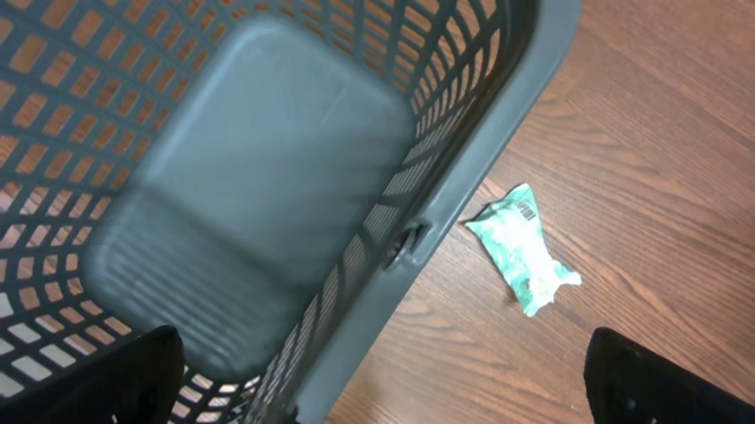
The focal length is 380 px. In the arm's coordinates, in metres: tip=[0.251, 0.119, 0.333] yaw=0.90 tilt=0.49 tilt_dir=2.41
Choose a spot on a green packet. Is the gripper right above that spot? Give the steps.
Green packet: pixel (507, 227)
Going straight down, the gripper lands at: (372, 297)
Gap right in the image ≈ 0.159 m
Gap up in the image ≈ 0.030 m
Image right, in the arm's axes = (cos(yaw), sin(yaw)) = (cos(0.90), sin(0.90)) = (0.622, 0.783)
Image up, in the arm's axes = (-sin(yaw), cos(yaw)) = (-0.783, 0.622)
Move = gap right × image right + gap up × image up = 0.159 × (0.622, 0.783) + 0.030 × (-0.783, 0.622) = (0.075, 0.143) m
Goal = tip + move = (0.251, 0.119) + (0.075, 0.143) = (0.326, 0.262) m
Distance to move = √(0.075² + 0.143²) = 0.161 m
Lined up (within 0.02 m)? 0.161 ≥ 0.02, so no
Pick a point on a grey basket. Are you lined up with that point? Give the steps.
Grey basket: pixel (253, 143)
Going straight down, the gripper lands at: (372, 297)
Gap right in the image ≈ -0.128 m
Gap up in the image ≈ 0.121 m
Image right, in the arm's axes = (cos(yaw), sin(yaw)) = (cos(0.90), sin(0.90)) = (0.622, 0.783)
Image up, in the arm's axes = (-sin(yaw), cos(yaw)) = (-0.783, 0.622)
Move = gap right × image right + gap up × image up = -0.128 × (0.622, 0.783) + 0.121 × (-0.783, 0.622) = (-0.174, -0.025) m
Goal = tip + move = (0.251, 0.119) + (-0.174, -0.025) = (0.077, 0.094) m
Distance to move = √((-0.174)² + (-0.025)²) = 0.176 m
Lined up (within 0.02 m)? 0.176 ≥ 0.02, so no
